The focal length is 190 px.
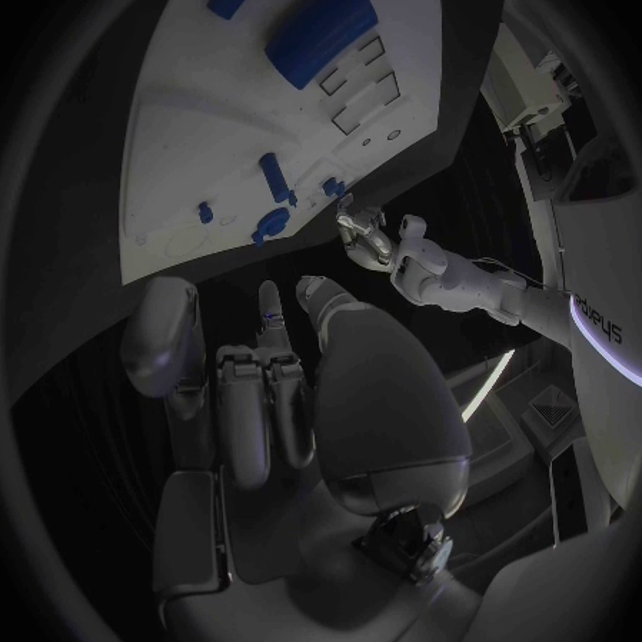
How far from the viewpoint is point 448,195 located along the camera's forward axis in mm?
1094

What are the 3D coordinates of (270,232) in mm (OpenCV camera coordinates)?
(-89, -127, 323)

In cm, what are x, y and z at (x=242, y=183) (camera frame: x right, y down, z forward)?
(-8.1, -11.5, 17.1)

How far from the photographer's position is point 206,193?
14.9 cm

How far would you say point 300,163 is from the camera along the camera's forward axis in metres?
0.214

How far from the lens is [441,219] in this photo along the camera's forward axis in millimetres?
1147

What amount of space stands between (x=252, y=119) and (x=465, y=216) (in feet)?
4.968

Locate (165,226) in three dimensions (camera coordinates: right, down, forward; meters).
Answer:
(-0.153, -0.076, 0.143)

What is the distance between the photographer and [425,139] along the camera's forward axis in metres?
0.287

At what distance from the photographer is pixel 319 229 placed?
1.895 feet

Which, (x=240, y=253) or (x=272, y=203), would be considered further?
(x=240, y=253)

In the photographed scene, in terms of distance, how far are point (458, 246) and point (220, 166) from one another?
149.5cm

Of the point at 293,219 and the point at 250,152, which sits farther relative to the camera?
the point at 293,219

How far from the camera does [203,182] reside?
133mm

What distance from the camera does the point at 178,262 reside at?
240mm

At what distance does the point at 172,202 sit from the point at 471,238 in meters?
1.574

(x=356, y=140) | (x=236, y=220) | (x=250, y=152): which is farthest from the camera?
(x=236, y=220)

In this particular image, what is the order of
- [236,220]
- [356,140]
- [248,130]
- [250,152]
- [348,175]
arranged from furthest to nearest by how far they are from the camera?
[348,175] > [236,220] > [356,140] > [250,152] > [248,130]

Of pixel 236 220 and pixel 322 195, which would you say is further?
pixel 322 195

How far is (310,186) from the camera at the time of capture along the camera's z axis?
0.281 metres

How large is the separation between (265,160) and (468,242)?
148.2 cm

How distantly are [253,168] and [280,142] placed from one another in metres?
0.033

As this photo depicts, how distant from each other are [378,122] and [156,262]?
322 millimetres
